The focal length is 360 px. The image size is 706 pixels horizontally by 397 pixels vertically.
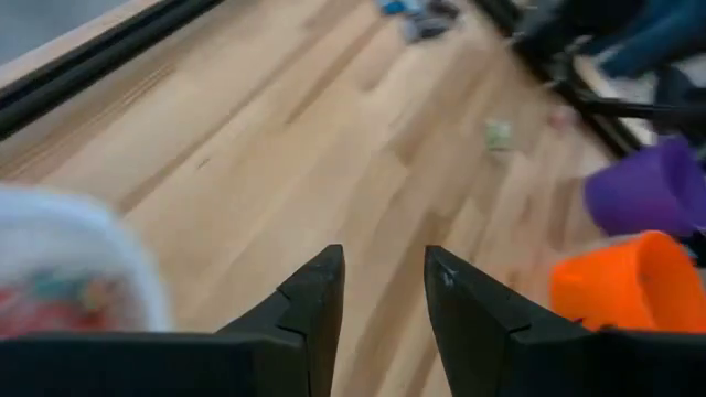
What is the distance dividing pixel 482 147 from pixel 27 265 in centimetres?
49.3

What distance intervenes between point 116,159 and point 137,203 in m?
0.04

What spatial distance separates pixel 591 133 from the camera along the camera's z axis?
67.1 centimetres

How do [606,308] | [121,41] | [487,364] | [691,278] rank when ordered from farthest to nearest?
1. [691,278]
2. [606,308]
3. [121,41]
4. [487,364]

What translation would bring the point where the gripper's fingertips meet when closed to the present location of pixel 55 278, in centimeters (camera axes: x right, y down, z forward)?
(-18.5, 2.6, 9.6)

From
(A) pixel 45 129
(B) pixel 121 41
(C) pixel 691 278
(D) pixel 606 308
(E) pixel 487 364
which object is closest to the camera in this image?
(E) pixel 487 364

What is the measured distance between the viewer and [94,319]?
0.702 feet

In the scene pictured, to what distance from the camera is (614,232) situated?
0.57m

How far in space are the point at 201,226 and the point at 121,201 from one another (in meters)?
0.06

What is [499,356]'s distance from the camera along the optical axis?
0.206 ft

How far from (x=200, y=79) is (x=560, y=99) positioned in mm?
618

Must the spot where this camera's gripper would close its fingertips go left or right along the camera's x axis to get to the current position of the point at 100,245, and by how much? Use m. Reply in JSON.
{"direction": "left", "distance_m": 0.148}

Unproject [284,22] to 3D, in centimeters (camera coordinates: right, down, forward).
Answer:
(-8.2, -20.6, 40.9)

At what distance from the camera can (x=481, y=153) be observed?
0.50m

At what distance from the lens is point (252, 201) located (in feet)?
1.09

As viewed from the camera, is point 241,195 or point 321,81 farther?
point 321,81

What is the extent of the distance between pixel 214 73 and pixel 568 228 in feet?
1.75

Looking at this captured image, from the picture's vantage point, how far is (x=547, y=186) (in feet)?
1.82

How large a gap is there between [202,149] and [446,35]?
16.27 inches

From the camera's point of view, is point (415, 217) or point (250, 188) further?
point (415, 217)

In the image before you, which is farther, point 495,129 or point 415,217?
point 495,129

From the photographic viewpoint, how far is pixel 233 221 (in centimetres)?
31.8

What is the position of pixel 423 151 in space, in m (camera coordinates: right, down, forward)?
(0.085, -0.063, 0.450)

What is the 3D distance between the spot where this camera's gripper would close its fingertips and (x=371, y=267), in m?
0.26

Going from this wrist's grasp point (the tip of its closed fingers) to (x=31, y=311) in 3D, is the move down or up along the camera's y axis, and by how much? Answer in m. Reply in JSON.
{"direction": "down", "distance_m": 0.043}

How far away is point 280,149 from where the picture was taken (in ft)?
1.18

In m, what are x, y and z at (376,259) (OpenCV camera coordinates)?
(0.022, 0.061, 0.374)
